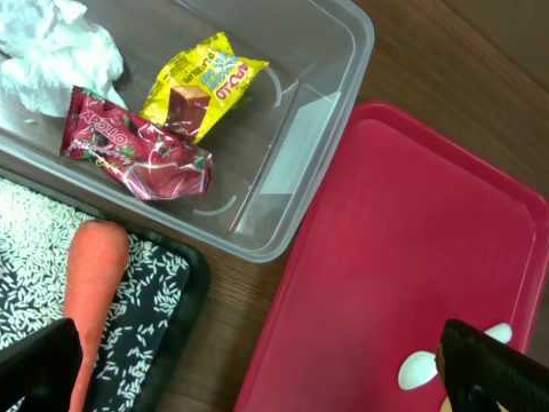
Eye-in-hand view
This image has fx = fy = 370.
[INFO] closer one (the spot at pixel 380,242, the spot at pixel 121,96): spot at pixel 121,96
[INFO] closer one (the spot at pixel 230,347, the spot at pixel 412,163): spot at pixel 230,347
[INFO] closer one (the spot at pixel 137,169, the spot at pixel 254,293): spot at pixel 137,169
